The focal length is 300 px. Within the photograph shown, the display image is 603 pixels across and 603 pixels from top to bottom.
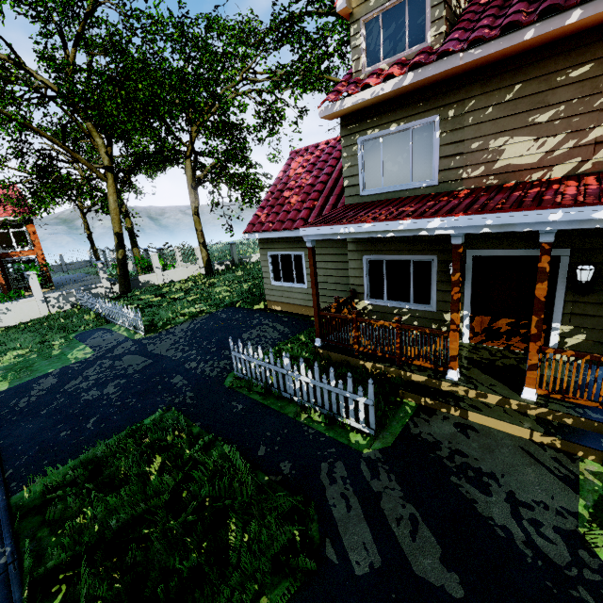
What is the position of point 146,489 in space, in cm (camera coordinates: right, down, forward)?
(-232, 281, 450)

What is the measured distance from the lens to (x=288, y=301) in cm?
1237

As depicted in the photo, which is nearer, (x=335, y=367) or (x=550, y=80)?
(x=550, y=80)

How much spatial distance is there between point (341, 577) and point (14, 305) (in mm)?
20173

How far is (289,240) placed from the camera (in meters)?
11.4

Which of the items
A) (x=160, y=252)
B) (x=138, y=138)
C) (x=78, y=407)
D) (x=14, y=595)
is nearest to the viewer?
(x=14, y=595)

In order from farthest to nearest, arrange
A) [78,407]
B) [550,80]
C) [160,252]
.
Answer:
[160,252]
[78,407]
[550,80]

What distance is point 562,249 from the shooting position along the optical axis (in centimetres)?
566

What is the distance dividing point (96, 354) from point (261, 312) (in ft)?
19.6

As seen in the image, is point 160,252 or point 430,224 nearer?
point 430,224

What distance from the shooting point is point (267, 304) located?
1354 cm

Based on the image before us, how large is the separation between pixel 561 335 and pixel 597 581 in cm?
431

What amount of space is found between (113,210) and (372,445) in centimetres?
1915

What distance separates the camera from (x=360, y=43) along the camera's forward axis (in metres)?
7.06

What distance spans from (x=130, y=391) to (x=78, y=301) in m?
13.4

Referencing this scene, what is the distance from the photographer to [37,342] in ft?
41.3

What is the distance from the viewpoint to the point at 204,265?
21547mm

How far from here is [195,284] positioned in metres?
19.8

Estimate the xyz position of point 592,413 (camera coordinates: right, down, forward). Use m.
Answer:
(4.42, 1.70, 4.59)

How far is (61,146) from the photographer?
15.7m

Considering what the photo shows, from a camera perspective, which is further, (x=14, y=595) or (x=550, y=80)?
(x=550, y=80)

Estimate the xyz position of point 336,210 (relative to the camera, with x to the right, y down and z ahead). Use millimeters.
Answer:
(929, -2390, 7926)

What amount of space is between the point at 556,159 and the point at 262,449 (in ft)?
24.0
